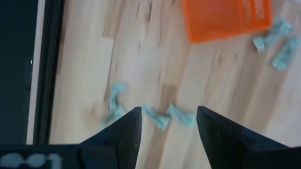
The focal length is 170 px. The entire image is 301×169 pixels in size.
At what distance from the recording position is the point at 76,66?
30.3 centimetres

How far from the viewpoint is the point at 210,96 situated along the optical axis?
0.292m

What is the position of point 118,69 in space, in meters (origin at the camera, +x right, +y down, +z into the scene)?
(-0.057, -0.026, 0.298)

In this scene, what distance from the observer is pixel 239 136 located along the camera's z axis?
64 mm

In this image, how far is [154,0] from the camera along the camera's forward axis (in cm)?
27.3

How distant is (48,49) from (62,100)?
0.095m

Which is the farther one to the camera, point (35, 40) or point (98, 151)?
point (35, 40)

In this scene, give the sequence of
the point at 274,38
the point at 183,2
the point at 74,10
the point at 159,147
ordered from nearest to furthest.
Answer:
the point at 183,2 → the point at 274,38 → the point at 74,10 → the point at 159,147

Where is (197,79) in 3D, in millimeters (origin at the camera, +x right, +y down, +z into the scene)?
(84, -8, 289)

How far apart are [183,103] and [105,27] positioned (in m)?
0.193

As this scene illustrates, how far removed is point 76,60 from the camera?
301 mm

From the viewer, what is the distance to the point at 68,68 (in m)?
0.304

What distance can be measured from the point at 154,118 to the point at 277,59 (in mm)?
235

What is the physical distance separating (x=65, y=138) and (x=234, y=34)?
1.150ft

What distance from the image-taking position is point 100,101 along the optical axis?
310mm

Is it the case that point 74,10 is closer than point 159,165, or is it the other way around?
point 74,10

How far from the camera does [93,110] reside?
1.033ft
